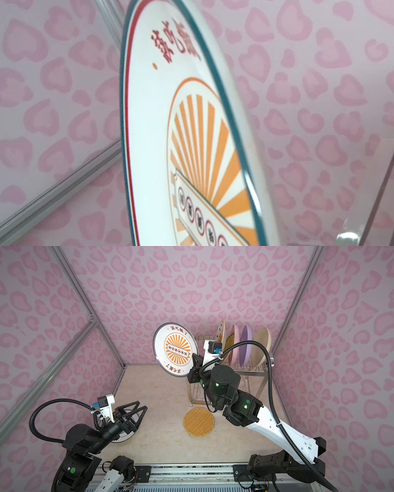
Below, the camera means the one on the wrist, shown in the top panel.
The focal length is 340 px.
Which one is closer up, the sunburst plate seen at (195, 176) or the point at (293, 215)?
That would be the sunburst plate seen at (195, 176).

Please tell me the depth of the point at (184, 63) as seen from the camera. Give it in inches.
Estimated at 6 inches.

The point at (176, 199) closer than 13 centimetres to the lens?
nope

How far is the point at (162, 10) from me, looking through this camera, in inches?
6 inches or so.

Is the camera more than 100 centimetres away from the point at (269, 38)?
nope

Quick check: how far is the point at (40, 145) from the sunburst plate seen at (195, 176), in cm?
Straight line: 61 centimetres.

